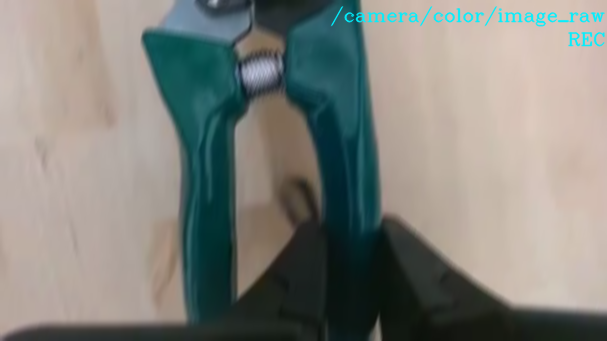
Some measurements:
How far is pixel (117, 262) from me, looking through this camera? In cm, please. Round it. Pixel (117, 262) lies at roughly 14 centimeters from the camera.
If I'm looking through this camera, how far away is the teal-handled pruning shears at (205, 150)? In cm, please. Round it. From the lens, the teal-handled pruning shears at (205, 150) is about 9 centimeters away.
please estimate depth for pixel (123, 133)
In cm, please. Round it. Pixel (123, 133) has a depth from the camera of 14 centimeters.
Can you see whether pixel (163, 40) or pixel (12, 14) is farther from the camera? Looking at pixel (163, 40) and pixel (12, 14), the one further back is pixel (12, 14).
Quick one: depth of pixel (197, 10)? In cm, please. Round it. Relative to the camera, pixel (197, 10) sits at a depth of 9 centimeters.
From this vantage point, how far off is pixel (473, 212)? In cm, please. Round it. From the lens, pixel (473, 212) is about 14 centimeters away.
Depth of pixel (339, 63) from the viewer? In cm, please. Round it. The camera sees pixel (339, 63) at a depth of 9 centimeters.
